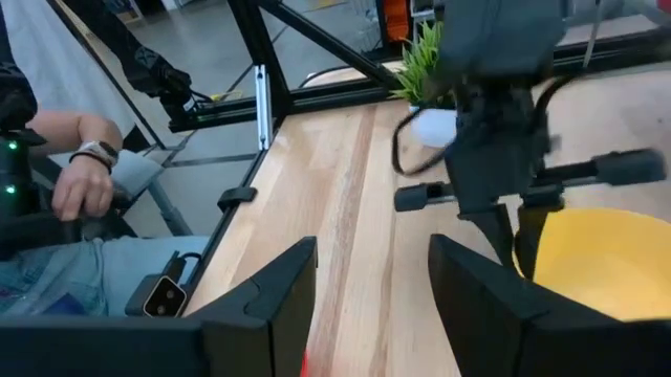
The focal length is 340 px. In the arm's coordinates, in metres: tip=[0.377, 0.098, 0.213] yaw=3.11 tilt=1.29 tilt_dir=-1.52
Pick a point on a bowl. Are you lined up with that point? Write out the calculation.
Bowl: at (602, 261)
Spot straight below the gripper: below the image
Error right in the image ≈ 0.165 m
Error up in the image ≈ 0.113 m
Image right, in the arm's axes = (cos(yaw), sin(yaw)) = (cos(3.11), sin(3.11)) = (-1.000, 0.032)
Image up, in the arm's axes = (-sin(yaw), cos(yaw)) = (-0.032, -1.000)
Move = error right × image right + error up × image up = 0.165 × (-1.000, 0.032) + 0.113 × (-0.032, -1.000) = (-0.169, -0.108) m
New position = tip + move = (0.377, 0.098) + (-0.169, -0.108) = (0.208, -0.010) m
Length of the move = √((-0.169)² + (-0.108)²) = 0.201 m
Lined up (within 0.02 m)? 0.201 ≥ 0.02, so no
